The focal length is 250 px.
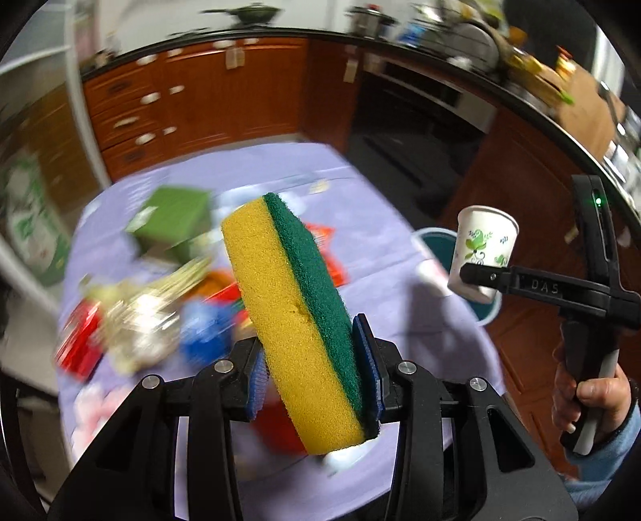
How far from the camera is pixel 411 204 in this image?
864 mm

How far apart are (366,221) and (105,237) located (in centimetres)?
45.7

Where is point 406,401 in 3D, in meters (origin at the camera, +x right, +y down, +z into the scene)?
(0.029, 0.044, 0.063)

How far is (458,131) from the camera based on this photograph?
561 millimetres

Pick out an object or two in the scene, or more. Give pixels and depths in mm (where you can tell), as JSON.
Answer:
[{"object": "purple flowered tablecloth", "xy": [385, 256], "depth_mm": 352}, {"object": "red can", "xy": [81, 340]}, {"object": "green box", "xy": [172, 220], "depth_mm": 271}, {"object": "blue label", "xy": [200, 332], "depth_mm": 182}]

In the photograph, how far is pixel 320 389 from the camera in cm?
8.4

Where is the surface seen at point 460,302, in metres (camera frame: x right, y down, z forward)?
(0.219, 0.063, 0.315)

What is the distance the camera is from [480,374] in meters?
0.246

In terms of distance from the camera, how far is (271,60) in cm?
100.7

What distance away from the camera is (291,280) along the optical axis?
0.096 meters

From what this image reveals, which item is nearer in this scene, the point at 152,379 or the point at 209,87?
the point at 152,379

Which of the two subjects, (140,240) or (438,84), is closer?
(140,240)

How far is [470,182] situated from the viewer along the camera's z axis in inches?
23.23

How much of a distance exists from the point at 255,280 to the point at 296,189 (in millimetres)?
355

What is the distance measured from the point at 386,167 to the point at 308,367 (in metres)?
0.977

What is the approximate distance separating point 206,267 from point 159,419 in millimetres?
219

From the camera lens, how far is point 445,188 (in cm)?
69.1

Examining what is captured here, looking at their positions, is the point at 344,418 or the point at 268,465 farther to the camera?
the point at 268,465
